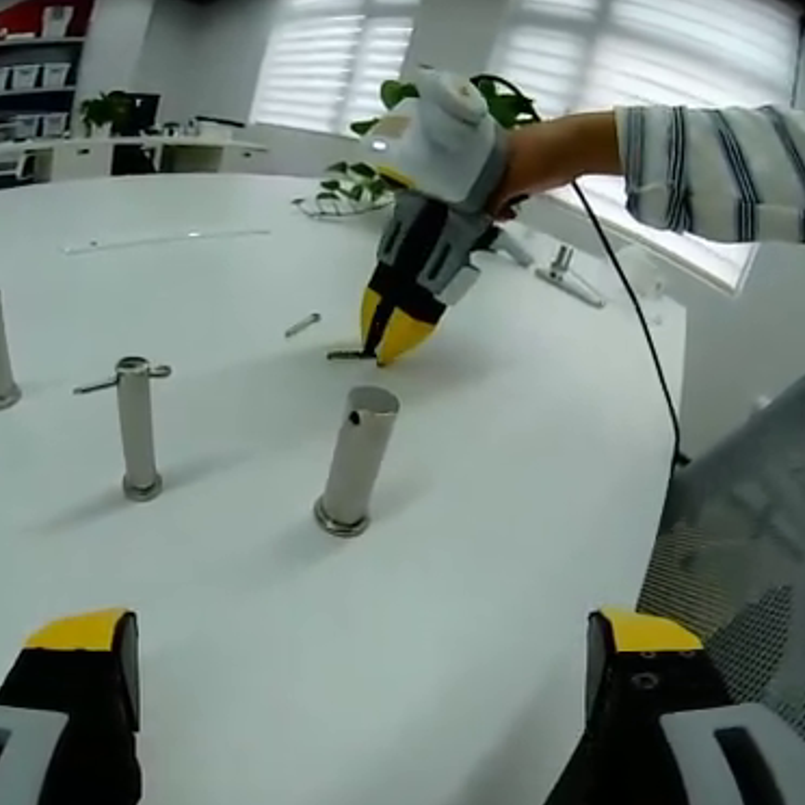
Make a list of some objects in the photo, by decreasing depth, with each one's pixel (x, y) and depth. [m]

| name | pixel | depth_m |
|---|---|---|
| green potted plant | [98, 113] | 2.257 |
| green potted plant | [349, 189] | 0.843 |

